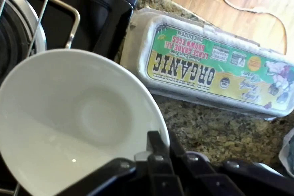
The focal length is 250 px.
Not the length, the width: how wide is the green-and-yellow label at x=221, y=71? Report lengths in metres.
0.067 metres

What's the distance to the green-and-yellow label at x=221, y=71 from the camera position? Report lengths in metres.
0.334 metres

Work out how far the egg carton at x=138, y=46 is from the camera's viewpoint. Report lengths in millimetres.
304 millimetres

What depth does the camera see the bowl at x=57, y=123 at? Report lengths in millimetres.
199 millimetres

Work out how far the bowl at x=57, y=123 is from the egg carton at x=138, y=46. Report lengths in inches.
6.3 inches

